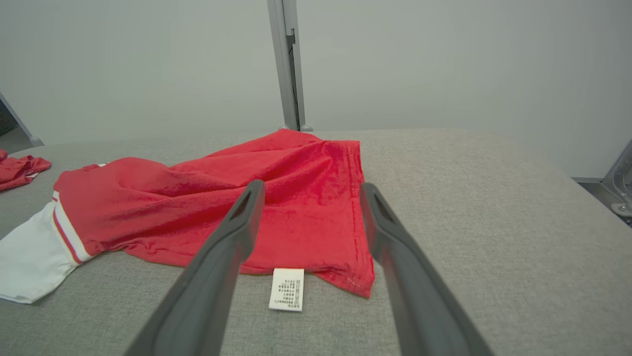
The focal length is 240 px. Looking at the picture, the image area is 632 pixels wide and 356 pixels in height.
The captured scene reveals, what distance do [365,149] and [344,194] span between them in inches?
5.09

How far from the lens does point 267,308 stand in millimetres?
186

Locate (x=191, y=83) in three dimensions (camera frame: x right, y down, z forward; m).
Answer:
(-0.351, -0.264, 0.683)

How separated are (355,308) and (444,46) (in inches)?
24.89

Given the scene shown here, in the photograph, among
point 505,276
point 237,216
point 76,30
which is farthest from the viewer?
point 76,30

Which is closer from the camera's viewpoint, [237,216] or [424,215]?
[237,216]

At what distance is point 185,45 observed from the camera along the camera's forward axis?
0.623 metres

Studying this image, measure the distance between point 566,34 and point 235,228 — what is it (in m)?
0.829

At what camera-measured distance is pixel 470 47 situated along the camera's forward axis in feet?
1.847

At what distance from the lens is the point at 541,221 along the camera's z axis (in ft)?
0.778

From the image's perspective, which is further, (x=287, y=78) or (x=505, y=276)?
(x=287, y=78)

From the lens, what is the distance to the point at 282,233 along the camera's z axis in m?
0.233

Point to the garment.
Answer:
(233,195)

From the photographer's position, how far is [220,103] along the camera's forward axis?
28.03 inches

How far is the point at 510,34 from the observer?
0.537 m

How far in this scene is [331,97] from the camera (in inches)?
26.50

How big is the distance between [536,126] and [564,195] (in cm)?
53.6

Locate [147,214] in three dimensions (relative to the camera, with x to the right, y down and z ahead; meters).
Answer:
(-0.161, 0.038, 0.230)
